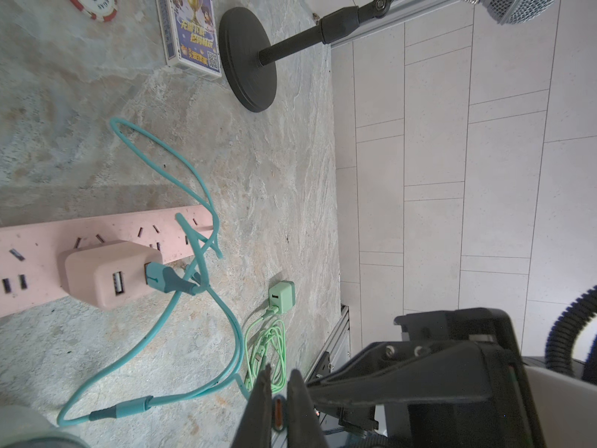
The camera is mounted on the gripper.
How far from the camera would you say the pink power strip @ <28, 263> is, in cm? 12.5
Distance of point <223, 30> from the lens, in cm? 29.6
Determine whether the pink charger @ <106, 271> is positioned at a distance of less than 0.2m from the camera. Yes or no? yes
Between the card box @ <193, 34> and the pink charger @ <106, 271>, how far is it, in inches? 9.0
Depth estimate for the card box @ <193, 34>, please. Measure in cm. 24.2
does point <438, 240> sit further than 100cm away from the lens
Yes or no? no
